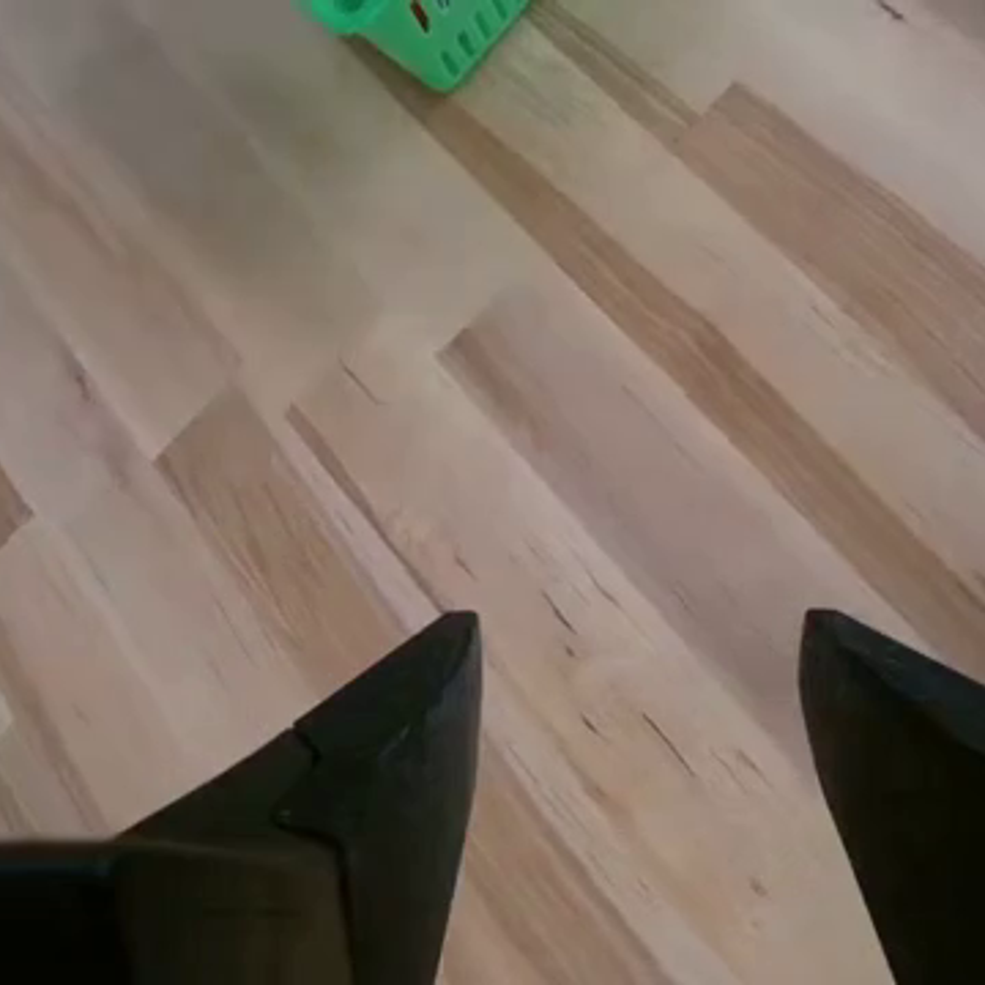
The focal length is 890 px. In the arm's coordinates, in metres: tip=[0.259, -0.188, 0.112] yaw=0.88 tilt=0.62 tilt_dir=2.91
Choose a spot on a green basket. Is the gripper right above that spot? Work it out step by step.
Green basket: pixel (433, 50)
Where the gripper would land: (754, 652)
Offset right in the image ≈ -0.076 m
Offset up in the image ≈ 0.161 m
Image right, in the arm's axes = (cos(yaw), sin(yaw)) = (cos(0.88), sin(0.88)) = (0.637, 0.771)
Image up, in the arm's axes = (-sin(yaw), cos(yaw)) = (-0.771, 0.637)
Move = offset right * image right + offset up * image up = -0.076 * (0.637, 0.771) + 0.161 * (-0.771, 0.637) = (-0.173, 0.044) m
Target = tip + move = (0.259, -0.188) + (-0.173, 0.044) = (0.086, -0.144) m
Length of the move = sqrt((-0.173)^2 + 0.044^2) = 0.179 m
Lined up (within 0.02 m)? 0.179 >= 0.02, so no
